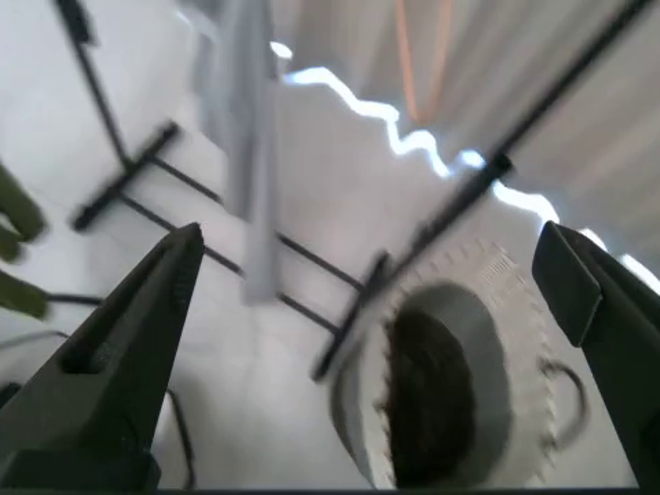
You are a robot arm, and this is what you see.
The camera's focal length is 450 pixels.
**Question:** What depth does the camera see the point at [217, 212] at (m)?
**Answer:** 1.23 m

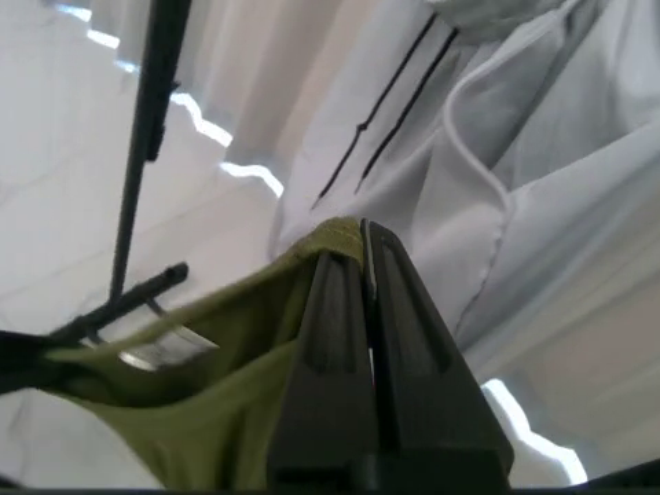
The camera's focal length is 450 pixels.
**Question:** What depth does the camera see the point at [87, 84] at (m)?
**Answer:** 1.38 m

